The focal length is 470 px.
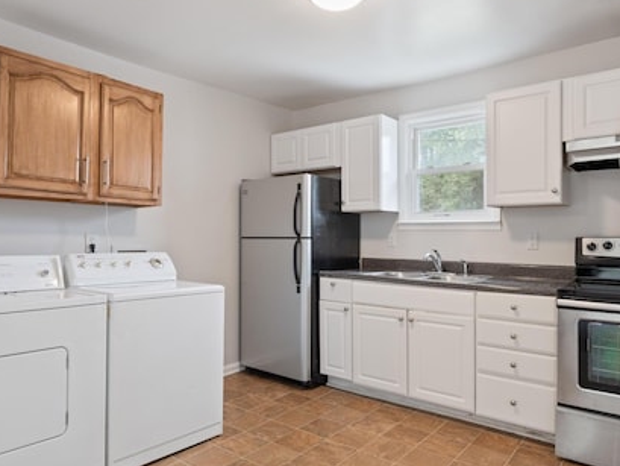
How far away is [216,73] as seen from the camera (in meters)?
3.65

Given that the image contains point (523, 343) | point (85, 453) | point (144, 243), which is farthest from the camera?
point (144, 243)

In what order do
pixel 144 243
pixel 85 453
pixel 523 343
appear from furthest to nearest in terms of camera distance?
pixel 144 243, pixel 523 343, pixel 85 453

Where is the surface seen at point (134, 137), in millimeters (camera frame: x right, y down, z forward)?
(-1106, -601, 2996)

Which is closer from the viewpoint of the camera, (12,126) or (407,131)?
(12,126)

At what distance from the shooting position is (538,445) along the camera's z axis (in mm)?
2655

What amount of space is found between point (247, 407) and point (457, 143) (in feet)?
8.35

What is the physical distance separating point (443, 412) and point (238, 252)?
6.87 ft

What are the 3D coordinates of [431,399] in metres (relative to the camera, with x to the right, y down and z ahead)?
(0.80, 1.10, 3.08)

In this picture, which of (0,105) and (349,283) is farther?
(349,283)

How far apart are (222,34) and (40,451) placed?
8.01ft

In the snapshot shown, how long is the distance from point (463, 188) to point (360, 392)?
5.77 feet

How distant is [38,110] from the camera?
2566mm

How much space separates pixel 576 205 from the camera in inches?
120

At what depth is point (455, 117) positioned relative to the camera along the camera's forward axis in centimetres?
368

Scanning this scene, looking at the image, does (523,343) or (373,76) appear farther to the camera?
(373,76)

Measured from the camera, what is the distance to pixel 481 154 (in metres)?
3.59

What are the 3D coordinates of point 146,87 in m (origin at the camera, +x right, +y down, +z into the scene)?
(-1.21, -1.08, 3.51)

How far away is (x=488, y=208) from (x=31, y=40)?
10.6 feet

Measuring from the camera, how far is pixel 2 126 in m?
2.45

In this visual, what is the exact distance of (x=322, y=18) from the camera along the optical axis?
2738mm

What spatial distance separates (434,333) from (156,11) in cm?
256

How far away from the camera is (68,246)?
3.01 m
